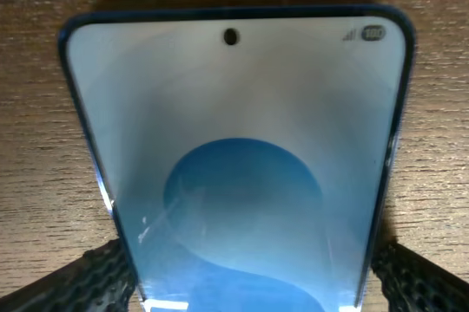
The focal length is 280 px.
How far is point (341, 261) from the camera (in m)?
0.09
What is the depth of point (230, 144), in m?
0.07
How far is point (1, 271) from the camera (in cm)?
10.3
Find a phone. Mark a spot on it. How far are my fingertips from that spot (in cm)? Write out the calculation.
Where the fingertips would meet: pixel (260, 256), depth: about 9.5 cm
Phone: pixel (239, 100), depth: about 6.7 cm
Ahead = object depth - fingertip depth = 6.7 - 9.5 = -2.8 cm
Right of the fingertips: about -0.5 cm
Down from the fingertips: about -4.7 cm
Distance = sqrt(ahead^2 + right^2 + down^2) = sqrt((-2.8)^2 + (-0.5)^2 + (-4.7)^2) = 5.5 cm
